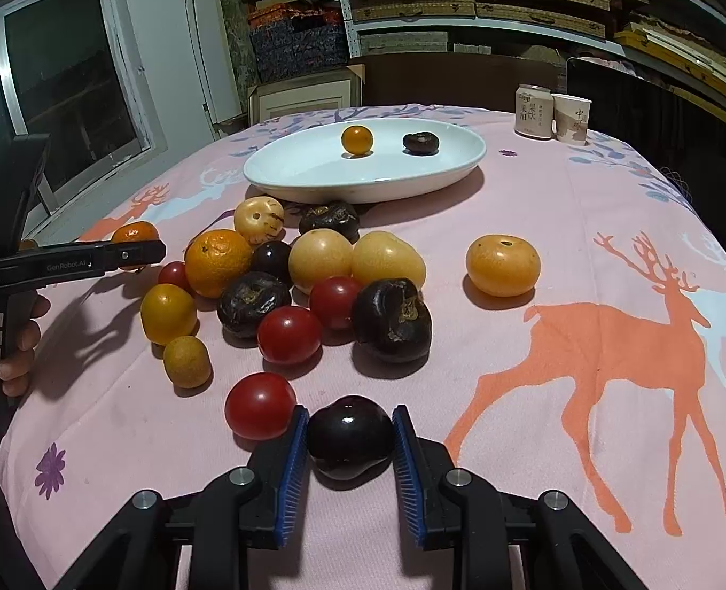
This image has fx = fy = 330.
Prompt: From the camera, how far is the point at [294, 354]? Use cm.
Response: The point at [294, 354] sits about 14.6 cm away.

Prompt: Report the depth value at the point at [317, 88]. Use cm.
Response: Depth: 133.0 cm.

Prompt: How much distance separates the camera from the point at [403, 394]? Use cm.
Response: It's about 14.1 cm away.

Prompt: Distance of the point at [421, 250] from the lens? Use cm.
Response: Approximately 22.3 cm.

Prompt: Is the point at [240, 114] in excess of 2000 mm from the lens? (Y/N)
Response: N

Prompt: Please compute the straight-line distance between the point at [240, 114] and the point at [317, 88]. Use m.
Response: 0.500 m

